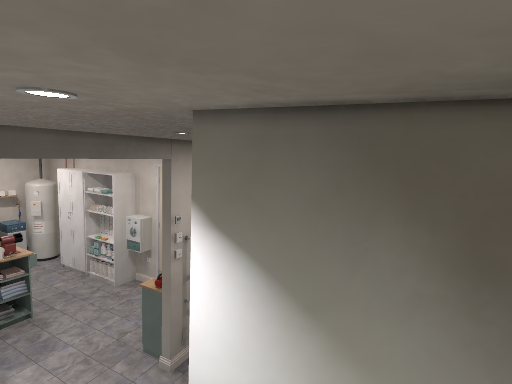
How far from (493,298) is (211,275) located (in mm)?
554

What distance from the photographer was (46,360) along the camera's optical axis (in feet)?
10.650

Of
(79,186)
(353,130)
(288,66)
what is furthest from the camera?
(79,186)

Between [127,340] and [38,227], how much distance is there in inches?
142.90

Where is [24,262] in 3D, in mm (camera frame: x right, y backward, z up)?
(-3013, -3956, -918)

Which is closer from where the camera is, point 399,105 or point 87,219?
point 399,105

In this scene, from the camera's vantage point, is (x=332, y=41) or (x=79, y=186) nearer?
(x=332, y=41)

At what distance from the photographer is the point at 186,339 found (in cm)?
335.3

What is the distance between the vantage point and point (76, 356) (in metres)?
3.327

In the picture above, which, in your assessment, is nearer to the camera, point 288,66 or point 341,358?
point 288,66

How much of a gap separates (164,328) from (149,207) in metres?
2.353

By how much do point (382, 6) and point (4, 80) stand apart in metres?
0.550

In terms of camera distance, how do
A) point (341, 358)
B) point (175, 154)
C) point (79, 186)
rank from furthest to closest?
point (79, 186), point (175, 154), point (341, 358)

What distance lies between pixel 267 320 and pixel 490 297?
0.417 meters

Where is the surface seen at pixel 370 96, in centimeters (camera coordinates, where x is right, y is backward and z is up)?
(17.8, -47.4, 14.9)

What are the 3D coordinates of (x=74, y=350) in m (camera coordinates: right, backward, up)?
(-2.044, -3.423, -1.785)

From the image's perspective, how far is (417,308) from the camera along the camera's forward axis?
0.530 metres

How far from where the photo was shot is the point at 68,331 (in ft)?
12.355

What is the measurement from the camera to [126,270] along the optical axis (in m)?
5.160

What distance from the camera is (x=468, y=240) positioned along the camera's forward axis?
0.484 m

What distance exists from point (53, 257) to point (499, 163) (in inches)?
287.63

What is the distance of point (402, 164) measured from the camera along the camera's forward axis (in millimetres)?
520

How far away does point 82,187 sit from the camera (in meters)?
5.137
